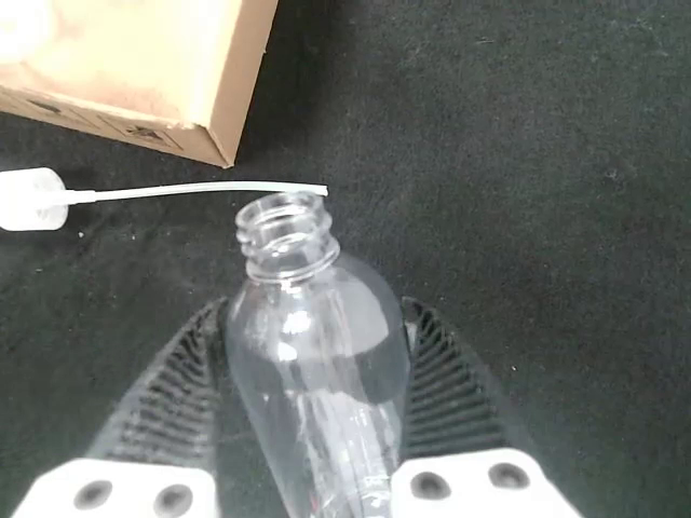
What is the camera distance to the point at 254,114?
0.200 m

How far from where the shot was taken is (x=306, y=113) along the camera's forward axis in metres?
0.200

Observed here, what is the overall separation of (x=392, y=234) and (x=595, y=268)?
0.082m

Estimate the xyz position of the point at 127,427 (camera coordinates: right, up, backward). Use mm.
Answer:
(-37, -31, -87)

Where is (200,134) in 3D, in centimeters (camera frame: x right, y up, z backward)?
(-4.3, 3.7, -15.2)

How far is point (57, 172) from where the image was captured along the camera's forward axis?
0.198m

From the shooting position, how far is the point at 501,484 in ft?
0.254

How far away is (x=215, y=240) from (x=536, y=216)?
0.129 metres

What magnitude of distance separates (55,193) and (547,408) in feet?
0.673

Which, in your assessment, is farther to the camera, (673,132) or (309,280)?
(673,132)

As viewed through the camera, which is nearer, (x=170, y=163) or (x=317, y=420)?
(x=317, y=420)

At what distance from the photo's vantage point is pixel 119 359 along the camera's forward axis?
0.193 meters

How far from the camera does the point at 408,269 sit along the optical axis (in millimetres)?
196

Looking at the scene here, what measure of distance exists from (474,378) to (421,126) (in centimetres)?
12.7

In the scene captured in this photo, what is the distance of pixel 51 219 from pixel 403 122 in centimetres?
14.1

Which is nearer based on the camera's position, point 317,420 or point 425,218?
point 317,420

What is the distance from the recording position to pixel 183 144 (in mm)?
171

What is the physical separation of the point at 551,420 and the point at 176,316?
0.501 feet

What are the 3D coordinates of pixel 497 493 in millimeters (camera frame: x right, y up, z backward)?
(24, -36, -74)

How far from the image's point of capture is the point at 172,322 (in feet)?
0.636

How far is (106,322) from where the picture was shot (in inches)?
7.64
